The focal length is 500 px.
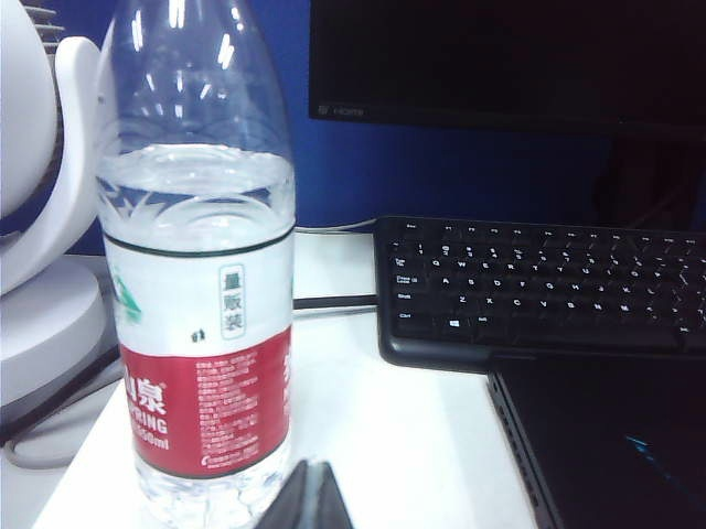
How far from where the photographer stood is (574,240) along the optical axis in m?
0.41

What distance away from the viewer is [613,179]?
17.42 inches

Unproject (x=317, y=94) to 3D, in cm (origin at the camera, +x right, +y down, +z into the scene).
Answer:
(-3.2, -12.2, 35.5)

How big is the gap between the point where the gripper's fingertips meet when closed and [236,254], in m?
0.08

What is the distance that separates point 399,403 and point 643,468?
121 mm

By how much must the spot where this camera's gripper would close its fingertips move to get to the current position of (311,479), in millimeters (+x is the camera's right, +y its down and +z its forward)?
(0, 3, 1)

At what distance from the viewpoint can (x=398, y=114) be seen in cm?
36.2

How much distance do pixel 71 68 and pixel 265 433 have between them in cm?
26.1

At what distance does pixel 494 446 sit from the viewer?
26.0 centimetres

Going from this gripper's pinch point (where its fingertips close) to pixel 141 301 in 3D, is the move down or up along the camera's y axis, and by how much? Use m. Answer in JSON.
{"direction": "up", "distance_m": 0.027}

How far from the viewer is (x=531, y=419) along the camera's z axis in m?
0.24

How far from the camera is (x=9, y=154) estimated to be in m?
0.29

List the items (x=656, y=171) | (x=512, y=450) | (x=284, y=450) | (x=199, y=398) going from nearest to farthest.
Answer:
(x=199, y=398), (x=284, y=450), (x=512, y=450), (x=656, y=171)

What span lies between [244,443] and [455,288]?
0.20 metres

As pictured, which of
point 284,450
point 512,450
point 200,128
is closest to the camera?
point 200,128

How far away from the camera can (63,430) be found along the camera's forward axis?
1.005 ft

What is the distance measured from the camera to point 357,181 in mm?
506

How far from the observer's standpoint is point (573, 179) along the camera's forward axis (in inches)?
19.65

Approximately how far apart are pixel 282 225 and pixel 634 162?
0.37 meters

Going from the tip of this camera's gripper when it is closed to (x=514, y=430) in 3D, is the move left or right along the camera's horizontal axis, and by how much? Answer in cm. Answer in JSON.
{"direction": "right", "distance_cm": 8.4}

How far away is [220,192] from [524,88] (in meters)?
0.28

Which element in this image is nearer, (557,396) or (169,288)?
(169,288)

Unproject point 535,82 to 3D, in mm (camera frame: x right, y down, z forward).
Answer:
(121, -129, 353)

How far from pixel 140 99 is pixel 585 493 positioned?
218mm

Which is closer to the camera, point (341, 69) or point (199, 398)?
point (199, 398)

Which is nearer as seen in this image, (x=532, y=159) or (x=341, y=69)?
(x=341, y=69)

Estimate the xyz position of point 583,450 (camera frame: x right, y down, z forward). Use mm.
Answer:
(99, 83, 227)
